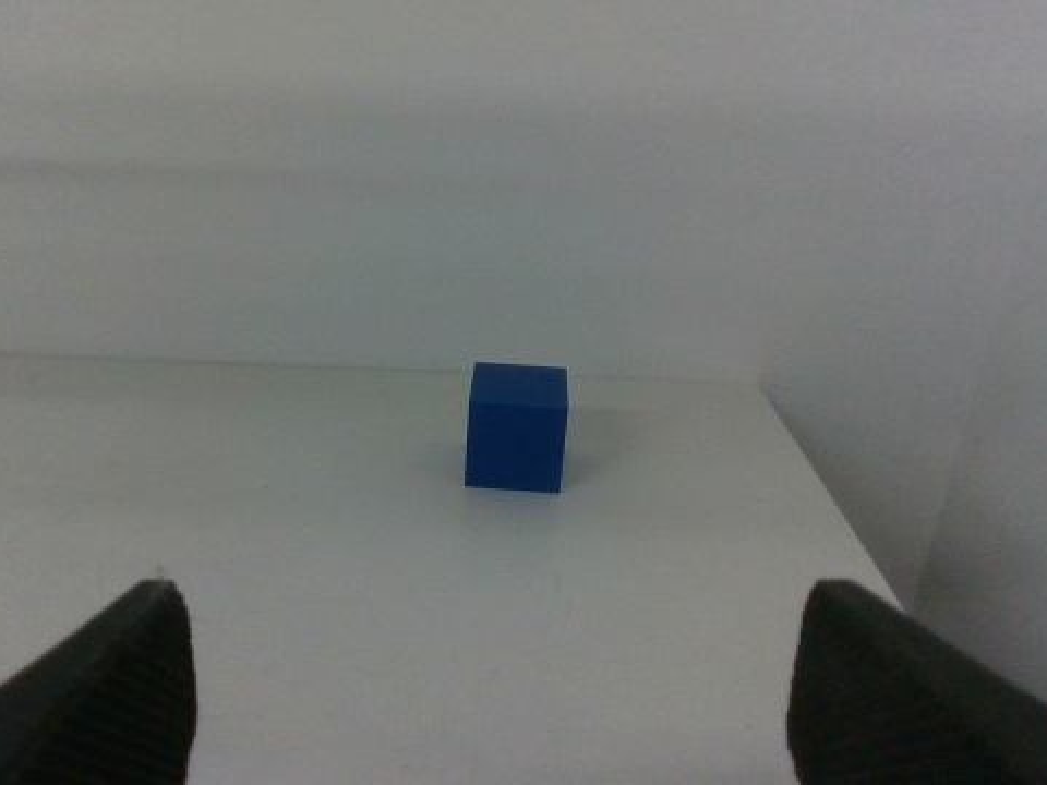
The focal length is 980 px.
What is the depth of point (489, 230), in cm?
61.5
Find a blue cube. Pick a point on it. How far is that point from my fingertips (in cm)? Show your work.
Where the fingertips would meet: pixel (489, 663), depth ≈ 11.9 cm
Blue cube: pixel (518, 426), depth ≈ 49.8 cm
Forward = object depth - fingertip depth = 49.8 - 11.9 = 37.9 cm
Right of the fingertips ≈ 3.8 cm
Down from the fingertips ≈ -1.8 cm
Distance = √(forward² + right² + down²) = √(37.9² + 3.8² + (-1.8)²) = 38.1 cm
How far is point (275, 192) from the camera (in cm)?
60.7
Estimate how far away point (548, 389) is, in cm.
51.3
